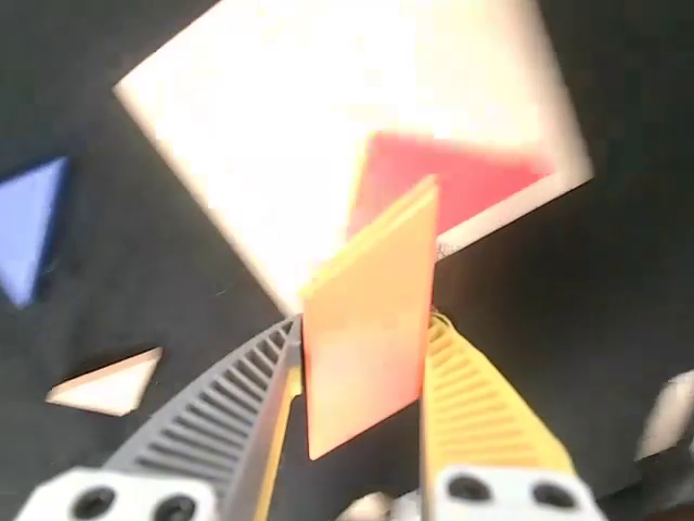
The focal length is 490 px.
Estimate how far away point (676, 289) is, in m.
0.21
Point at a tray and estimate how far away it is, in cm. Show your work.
Position in the image: (315, 109)
Endpoints: (185, 184), (547, 44)
Size in the image = √((547 − 185)² + (184 − 44)²) = 388 px
Actual size ≈ 13.6 cm
Depth = focal length × actual size / size in the image = 490 × 13.6 / 388 = 17.2 cm
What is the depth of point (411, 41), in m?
0.16
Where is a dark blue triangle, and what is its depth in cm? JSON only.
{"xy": [27, 223], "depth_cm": 18.3}
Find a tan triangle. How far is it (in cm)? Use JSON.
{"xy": [105, 382], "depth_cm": 23.1}
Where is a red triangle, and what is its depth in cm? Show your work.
Position in the image: (461, 179)
Endpoints: (446, 232), (452, 146)
Size in the image = √((452 − 446)² + (232 − 146)²) = 86 px
Actual size ≈ 3.4 cm
Depth = focal length × actual size / size in the image = 490 × 3.4 / 86 = 19.4 cm
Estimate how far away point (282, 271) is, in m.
0.20
